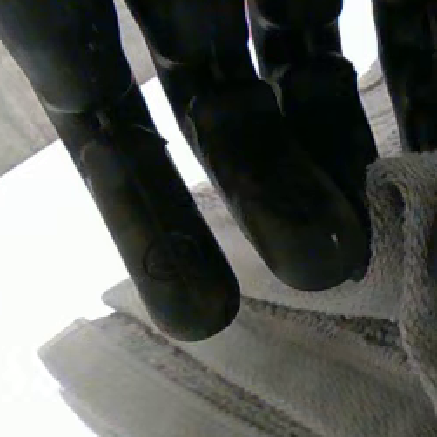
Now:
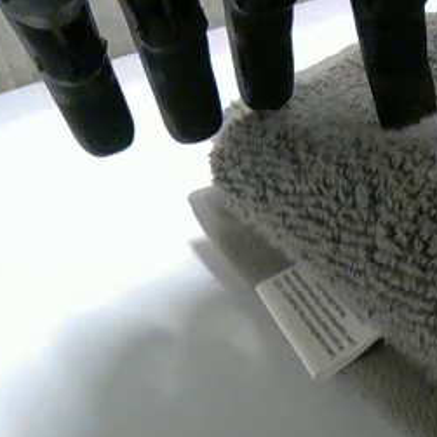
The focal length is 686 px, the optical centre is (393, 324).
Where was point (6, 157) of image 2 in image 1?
[68, 214]
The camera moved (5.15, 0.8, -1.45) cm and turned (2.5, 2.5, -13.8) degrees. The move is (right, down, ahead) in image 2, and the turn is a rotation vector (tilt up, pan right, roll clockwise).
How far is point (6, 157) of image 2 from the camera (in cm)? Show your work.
Same point in image 1: (68, 214)
Lens distortion: too large to triangulate
Depth ≈ 47.9 cm
